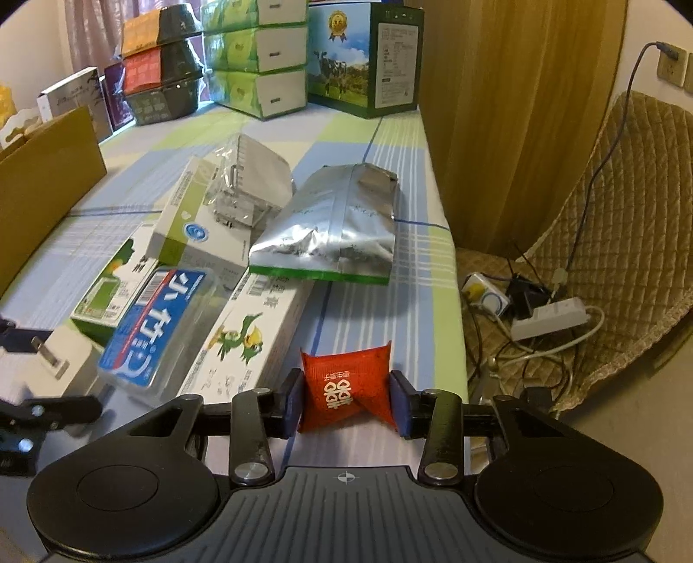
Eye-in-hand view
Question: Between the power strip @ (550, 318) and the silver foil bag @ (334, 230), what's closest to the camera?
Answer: silver foil bag

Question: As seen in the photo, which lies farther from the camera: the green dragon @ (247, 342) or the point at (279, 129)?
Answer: point at (279, 129)

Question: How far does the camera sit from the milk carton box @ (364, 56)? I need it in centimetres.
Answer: 38.7

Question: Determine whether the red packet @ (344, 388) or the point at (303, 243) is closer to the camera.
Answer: red packet @ (344, 388)

